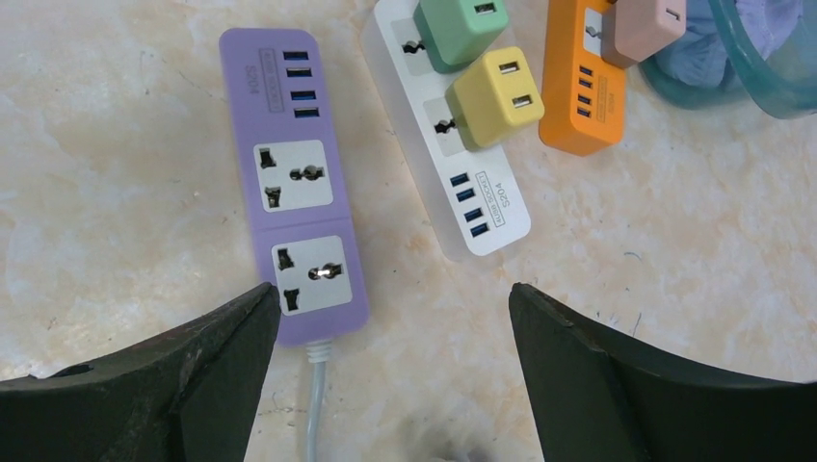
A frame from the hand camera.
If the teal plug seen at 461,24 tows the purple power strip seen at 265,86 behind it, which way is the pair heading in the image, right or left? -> Right
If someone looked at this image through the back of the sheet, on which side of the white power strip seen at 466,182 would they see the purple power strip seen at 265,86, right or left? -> Right
